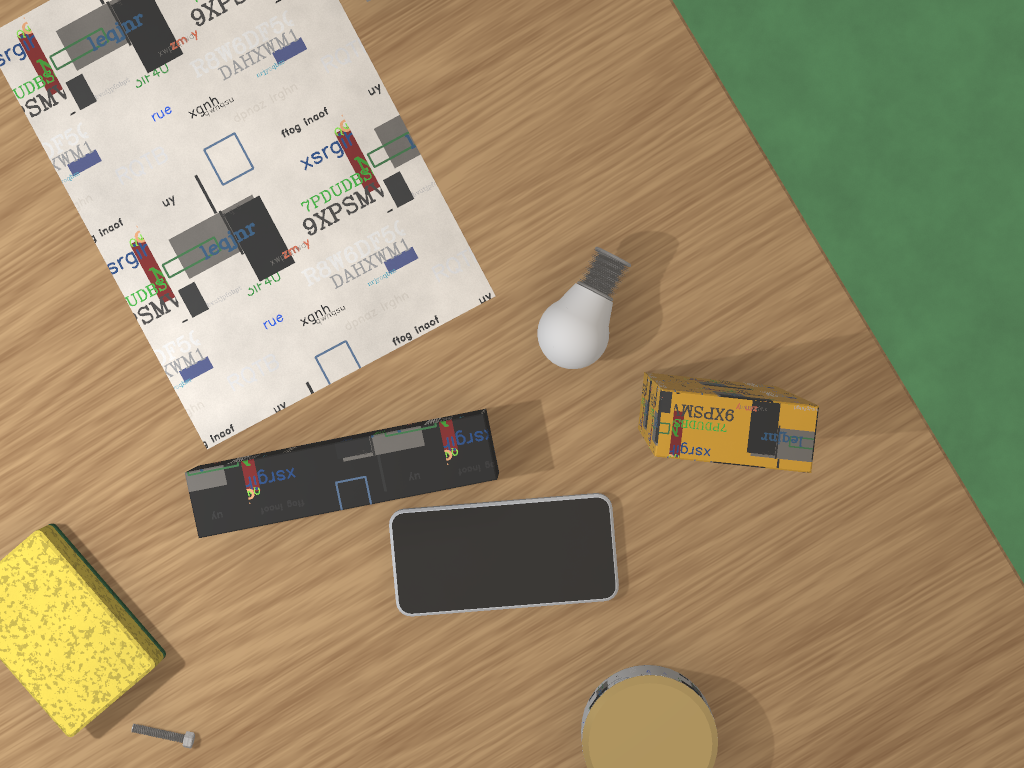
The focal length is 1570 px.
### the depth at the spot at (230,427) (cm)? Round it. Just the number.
101

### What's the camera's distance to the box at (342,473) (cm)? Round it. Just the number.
97

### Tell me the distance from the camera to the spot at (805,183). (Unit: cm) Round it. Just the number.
163

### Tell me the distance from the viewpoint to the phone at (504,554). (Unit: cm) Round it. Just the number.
100

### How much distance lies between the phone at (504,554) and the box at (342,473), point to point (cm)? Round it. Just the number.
12

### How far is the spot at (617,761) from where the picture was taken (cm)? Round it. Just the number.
98

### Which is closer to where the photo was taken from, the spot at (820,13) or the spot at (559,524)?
spot at (559,524)

